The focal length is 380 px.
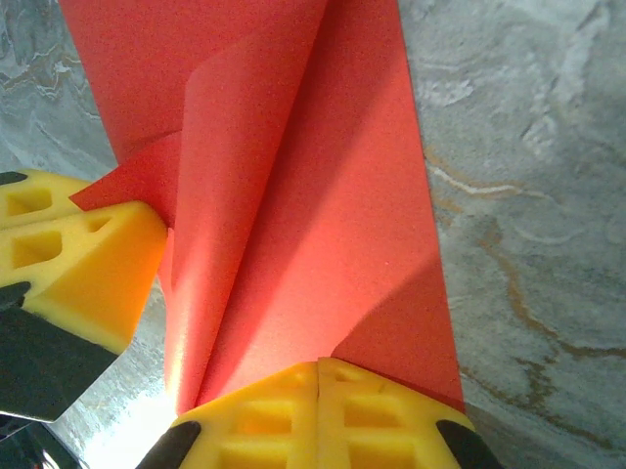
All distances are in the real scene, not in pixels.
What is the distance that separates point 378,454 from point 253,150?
0.197 ft

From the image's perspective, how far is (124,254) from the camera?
0.327 feet

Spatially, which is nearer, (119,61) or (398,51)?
(398,51)

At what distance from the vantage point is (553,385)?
2.45 inches

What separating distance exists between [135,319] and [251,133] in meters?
0.064

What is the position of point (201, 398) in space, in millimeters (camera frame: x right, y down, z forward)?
(-40, 58, 134)

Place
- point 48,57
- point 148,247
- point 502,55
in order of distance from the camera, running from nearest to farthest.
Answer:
point 502,55 → point 148,247 → point 48,57

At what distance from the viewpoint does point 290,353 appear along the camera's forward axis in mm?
98

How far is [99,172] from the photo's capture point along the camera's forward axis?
135mm

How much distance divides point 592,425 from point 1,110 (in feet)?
0.777

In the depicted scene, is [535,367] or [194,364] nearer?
[535,367]

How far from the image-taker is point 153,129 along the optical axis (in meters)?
0.107

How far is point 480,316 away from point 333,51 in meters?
0.053

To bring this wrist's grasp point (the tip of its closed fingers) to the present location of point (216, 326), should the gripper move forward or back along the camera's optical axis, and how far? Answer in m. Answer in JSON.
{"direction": "forward", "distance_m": 0.018}

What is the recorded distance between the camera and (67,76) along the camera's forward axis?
129 mm

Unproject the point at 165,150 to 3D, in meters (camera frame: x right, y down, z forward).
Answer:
(-0.040, -0.022, 0.101)

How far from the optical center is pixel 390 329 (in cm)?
7.7

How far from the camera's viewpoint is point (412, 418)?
64 mm

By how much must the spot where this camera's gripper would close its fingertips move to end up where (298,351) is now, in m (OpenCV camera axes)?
(-0.005, -0.006, 0.003)

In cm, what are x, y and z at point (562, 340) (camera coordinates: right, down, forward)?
(3.9, 1.7, 5.9)

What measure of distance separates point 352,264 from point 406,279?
1.2cm

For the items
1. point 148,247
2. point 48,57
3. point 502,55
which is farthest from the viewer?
point 48,57

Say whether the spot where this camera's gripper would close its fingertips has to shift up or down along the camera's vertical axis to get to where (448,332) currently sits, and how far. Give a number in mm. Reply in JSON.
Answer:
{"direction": "up", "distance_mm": 17}

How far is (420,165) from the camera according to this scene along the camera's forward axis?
2.53 inches

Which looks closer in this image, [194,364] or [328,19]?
[328,19]

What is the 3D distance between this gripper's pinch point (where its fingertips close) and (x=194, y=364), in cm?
4.7
